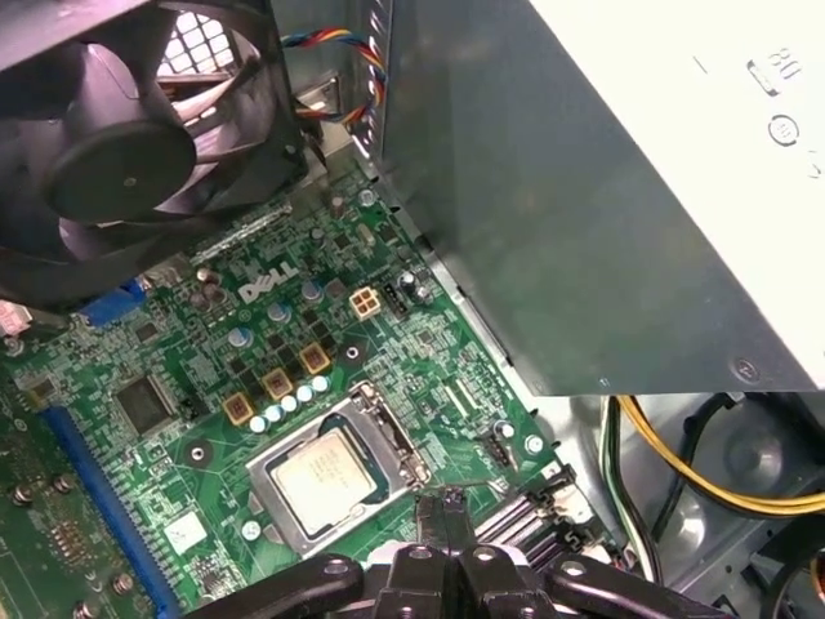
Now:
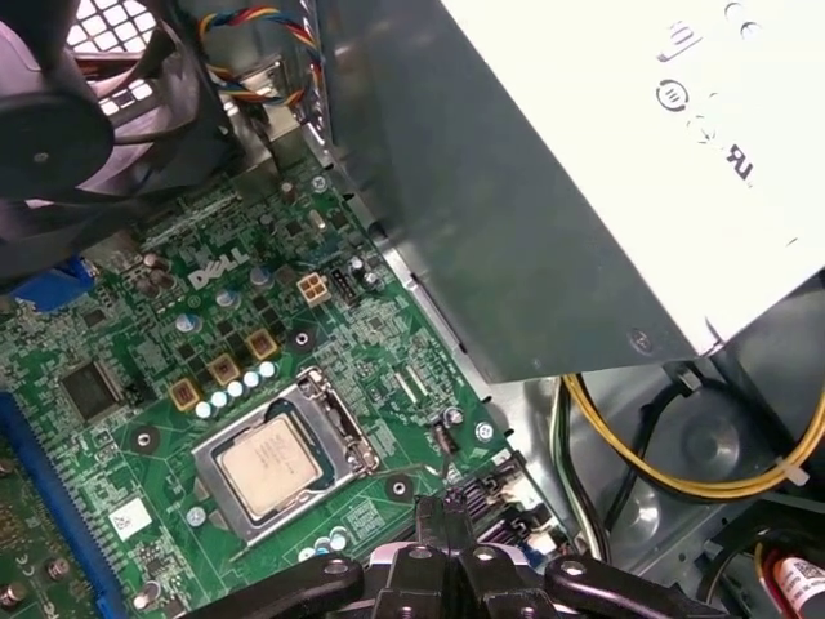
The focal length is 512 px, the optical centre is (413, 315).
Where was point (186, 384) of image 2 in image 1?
[240, 399]
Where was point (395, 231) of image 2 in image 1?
[439, 244]
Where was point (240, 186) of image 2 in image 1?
[292, 201]
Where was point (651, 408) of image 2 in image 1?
[695, 420]
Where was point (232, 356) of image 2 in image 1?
[285, 370]
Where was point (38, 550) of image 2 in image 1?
[102, 565]
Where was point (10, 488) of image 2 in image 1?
[73, 503]
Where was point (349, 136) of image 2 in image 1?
[399, 149]
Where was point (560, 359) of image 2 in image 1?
[633, 379]
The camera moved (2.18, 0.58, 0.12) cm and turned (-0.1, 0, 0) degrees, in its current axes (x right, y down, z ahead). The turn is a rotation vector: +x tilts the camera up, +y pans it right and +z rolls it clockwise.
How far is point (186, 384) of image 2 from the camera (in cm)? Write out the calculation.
In image 1: (240, 399)
Lens distortion: small
With the camera's turn undone = (240, 399) rotated by (0.1, 0, 0) degrees = (240, 398)
Parallax in x = 240 - 186 = 54 px
Pixels from centre = 240 - 413 = -173 px
Depth = (focal length * move right - pixels from centre * move ahead) / parallax = (512 * 2.18 - (-173) * 0.12) / 54 = (1116.16 - (-20.76)) / 54 = 1136.92 / 54 = 21.1 cm
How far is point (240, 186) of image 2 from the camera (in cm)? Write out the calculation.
In image 1: (292, 201)
Lens distortion: small
With the camera's turn undone = (292, 201) rotated by (0.1, 0, 0) degrees = (292, 200)
Parallax in x = 292 - 240 = 52 px
Pixels from centre = 292 - 413 = -121 px
Depth = (focal length * move right - pixels from centre * move ahead) / parallax = (512 * 2.18 - (-121) * 0.12) / 52 = (1116.16 - (-14.52)) / 52 = 1130.68 / 52 = 21.7 cm
